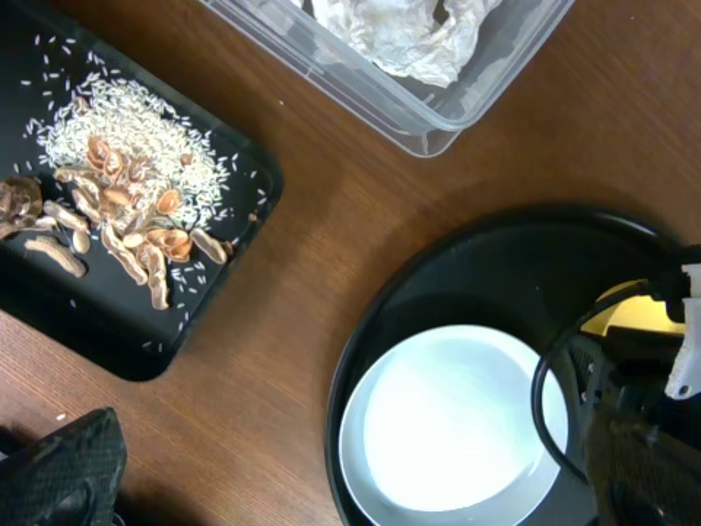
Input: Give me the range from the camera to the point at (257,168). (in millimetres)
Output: Around 353 millimetres.
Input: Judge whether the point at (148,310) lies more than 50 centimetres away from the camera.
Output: Nope.
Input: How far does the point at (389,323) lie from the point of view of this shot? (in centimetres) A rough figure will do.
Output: Around 38 centimetres.
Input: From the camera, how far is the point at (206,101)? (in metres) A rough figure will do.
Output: Around 0.35 metres.
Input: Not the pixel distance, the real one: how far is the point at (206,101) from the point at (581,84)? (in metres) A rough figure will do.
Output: Around 0.29 metres.
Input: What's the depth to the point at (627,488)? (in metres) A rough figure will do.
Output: Around 0.08 metres.
